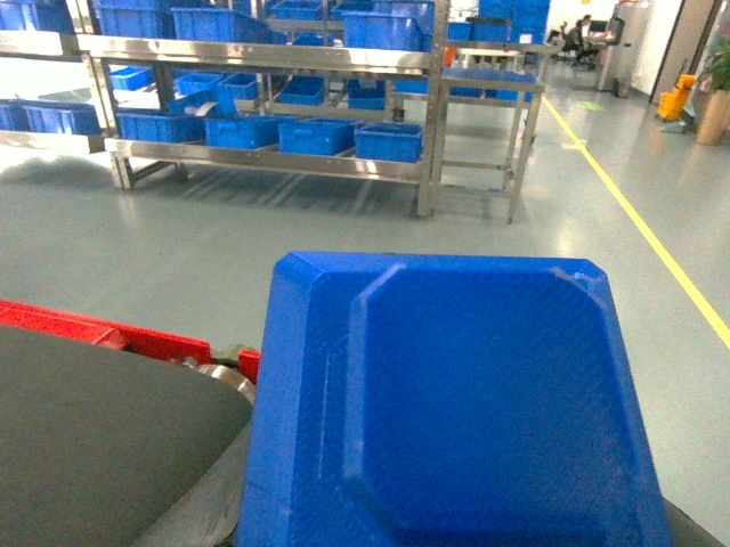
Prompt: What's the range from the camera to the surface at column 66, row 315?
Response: Around 482mm.

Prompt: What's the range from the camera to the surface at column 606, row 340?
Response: Around 64mm.

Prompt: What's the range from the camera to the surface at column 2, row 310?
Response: Around 477mm.

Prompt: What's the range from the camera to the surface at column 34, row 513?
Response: Around 292mm.

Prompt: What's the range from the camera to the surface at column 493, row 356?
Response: Around 65mm.

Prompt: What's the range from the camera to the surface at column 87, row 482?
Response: Around 314mm.

